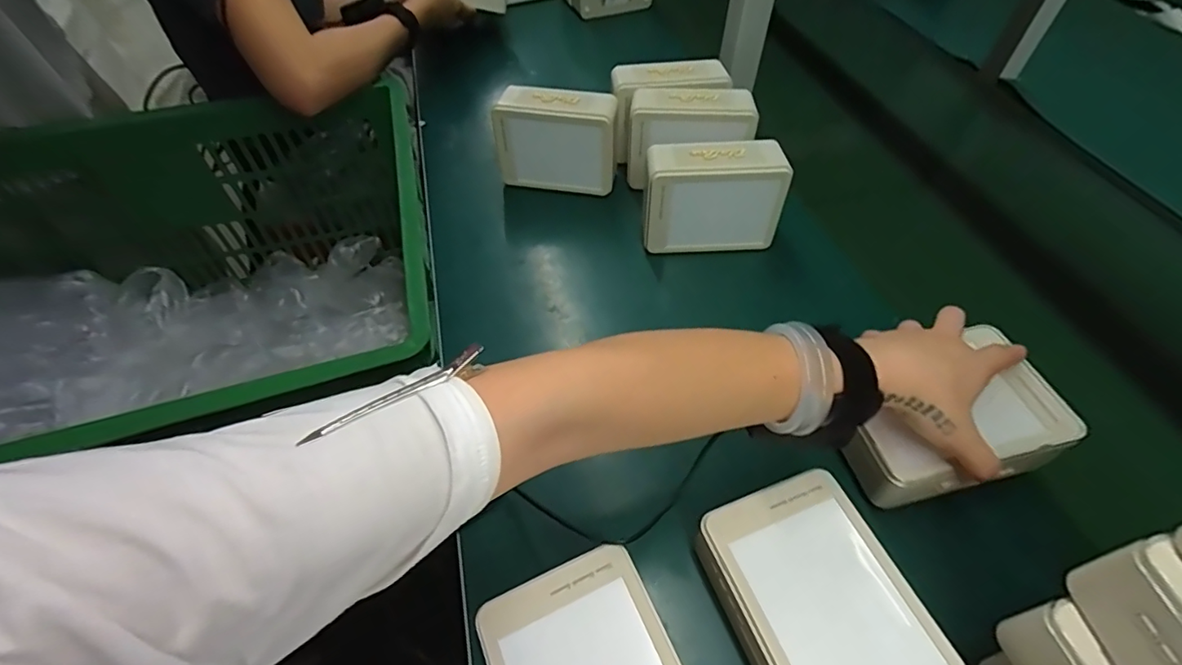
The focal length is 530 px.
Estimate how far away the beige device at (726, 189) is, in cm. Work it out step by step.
Edges: (643, 194), (787, 194)
True size ≈ 15.3 cm
Size in pixels = 787 − 643 = 144 px
Distance = focal length × true size / size in pixels = 530 × 15.3 / 144 = 56.3 cm
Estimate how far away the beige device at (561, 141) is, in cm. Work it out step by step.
Edges: (494, 138), (614, 138)
True size ≈ 14.3 cm
Size in pixels = 614 − 494 = 120 px
Distance = focal length × true size / size in pixels = 530 × 14.3 / 120 = 63.2 cm
